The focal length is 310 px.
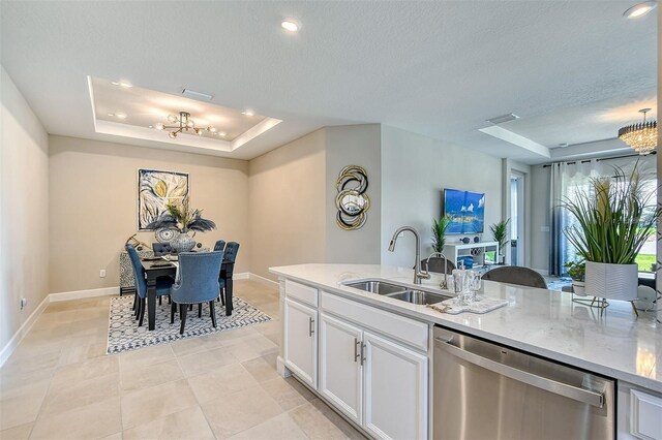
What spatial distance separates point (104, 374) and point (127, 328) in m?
1.16

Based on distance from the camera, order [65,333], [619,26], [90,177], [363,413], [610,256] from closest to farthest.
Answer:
1. [610,256]
2. [363,413]
3. [619,26]
4. [65,333]
5. [90,177]

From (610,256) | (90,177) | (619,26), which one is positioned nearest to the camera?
(610,256)

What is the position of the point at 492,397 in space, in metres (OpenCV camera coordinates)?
(0.66, 0.72, 1.24)

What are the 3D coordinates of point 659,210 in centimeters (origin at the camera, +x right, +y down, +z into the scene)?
(138, -4, 129)

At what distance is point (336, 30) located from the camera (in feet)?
7.18

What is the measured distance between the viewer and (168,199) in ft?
19.4

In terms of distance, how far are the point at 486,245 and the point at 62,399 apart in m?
6.11

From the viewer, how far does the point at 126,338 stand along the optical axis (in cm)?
334

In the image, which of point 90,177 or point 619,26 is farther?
point 90,177

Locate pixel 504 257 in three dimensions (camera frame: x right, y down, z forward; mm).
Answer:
(3690, 804, 6496)

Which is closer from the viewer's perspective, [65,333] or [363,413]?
[363,413]

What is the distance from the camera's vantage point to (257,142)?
17.6 feet

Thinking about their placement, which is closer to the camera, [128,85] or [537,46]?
[537,46]

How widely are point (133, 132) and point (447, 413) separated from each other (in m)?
5.89

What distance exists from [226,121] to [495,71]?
379 centimetres

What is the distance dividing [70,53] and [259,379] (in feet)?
10.1

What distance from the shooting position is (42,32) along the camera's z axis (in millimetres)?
2225

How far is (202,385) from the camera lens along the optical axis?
95.7 inches

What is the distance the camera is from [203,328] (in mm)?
3660

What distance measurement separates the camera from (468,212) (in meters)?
5.59

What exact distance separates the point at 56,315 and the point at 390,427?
15.8ft

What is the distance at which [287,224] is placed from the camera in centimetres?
545
